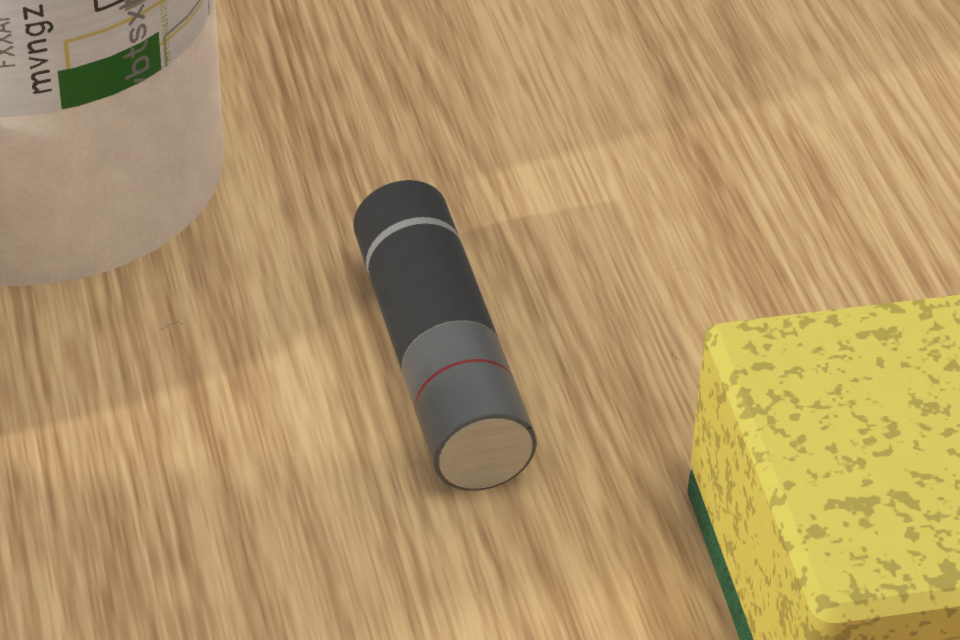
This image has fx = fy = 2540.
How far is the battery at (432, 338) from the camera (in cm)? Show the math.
Real span ~ 1.8 cm
Edges: (395, 351), (490, 318)
Span in the image = sqrt((490 - 395)**2 + (351 - 318)**2) = 101 px
Depth = focal length * real span / span in the image = 2540 * 1.8 / 101 = 45.3 cm
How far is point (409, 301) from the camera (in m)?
0.453
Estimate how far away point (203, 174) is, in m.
0.492
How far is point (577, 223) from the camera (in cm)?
49.6
